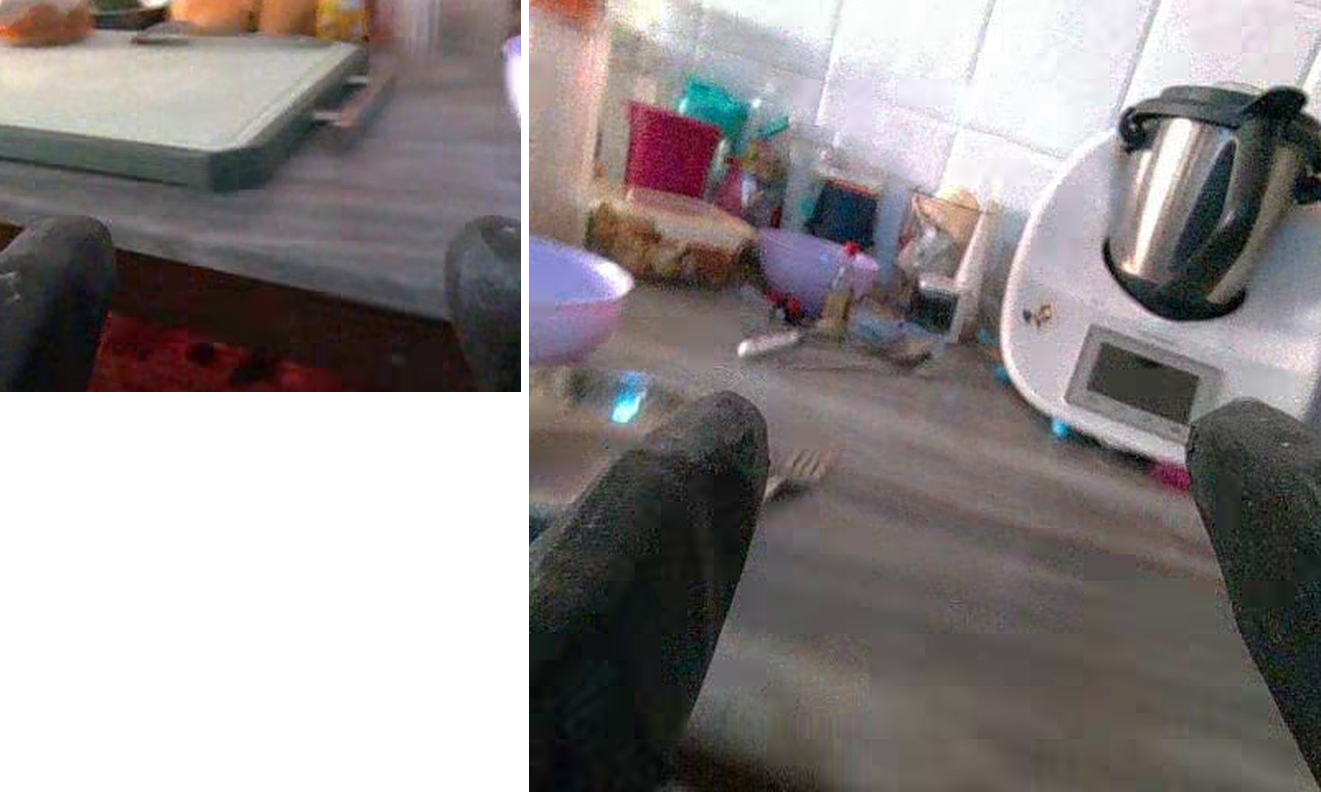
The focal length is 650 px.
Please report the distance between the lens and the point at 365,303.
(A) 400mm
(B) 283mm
(B)
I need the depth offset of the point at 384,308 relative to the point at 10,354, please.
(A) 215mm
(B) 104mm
(A)
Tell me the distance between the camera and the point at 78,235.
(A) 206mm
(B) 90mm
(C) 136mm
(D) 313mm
(B)
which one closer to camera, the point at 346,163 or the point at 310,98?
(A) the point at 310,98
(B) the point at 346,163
(B)
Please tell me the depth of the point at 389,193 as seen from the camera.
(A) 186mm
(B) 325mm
(B)
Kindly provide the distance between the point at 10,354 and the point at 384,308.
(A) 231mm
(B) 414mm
(A)
